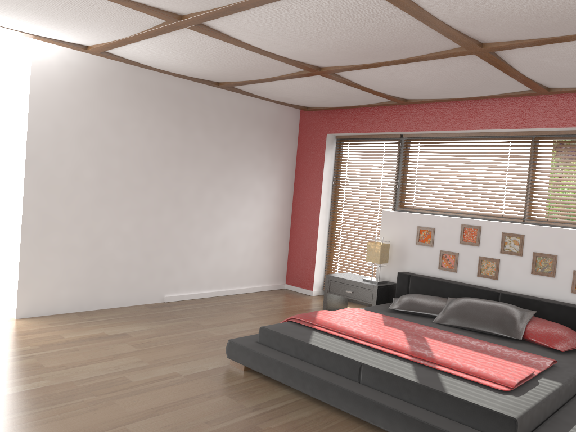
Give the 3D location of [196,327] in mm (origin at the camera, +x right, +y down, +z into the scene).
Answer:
(-845, 1026, 4609)

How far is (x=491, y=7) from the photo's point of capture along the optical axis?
253 centimetres

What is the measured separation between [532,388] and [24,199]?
13.6ft

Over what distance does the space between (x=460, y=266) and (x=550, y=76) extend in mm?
2019

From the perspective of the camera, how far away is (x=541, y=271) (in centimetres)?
449

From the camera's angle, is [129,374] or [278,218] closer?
[129,374]

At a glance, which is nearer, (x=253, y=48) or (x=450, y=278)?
(x=253, y=48)

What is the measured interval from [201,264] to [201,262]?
0.07 ft

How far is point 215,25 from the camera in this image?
333 cm

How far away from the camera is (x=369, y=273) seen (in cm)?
608

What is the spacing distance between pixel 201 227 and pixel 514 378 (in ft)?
12.3

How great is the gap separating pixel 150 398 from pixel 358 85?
322 centimetres

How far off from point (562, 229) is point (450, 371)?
7.11 feet

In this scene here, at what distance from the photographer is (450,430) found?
2.51m

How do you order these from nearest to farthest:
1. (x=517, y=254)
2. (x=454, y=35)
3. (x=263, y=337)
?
(x=454, y=35)
(x=263, y=337)
(x=517, y=254)

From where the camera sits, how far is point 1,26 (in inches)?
147

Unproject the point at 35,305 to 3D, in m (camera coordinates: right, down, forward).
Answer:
(-2.27, 0.81, 4.49)

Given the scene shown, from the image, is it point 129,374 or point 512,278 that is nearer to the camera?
point 129,374

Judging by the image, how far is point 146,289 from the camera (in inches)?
208

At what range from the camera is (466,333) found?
3.99 m

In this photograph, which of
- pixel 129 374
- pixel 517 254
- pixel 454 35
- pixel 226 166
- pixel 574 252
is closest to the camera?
pixel 454 35

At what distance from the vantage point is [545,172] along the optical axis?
480cm

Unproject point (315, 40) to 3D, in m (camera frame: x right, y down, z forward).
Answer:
(0.18, -1.15, 3.28)
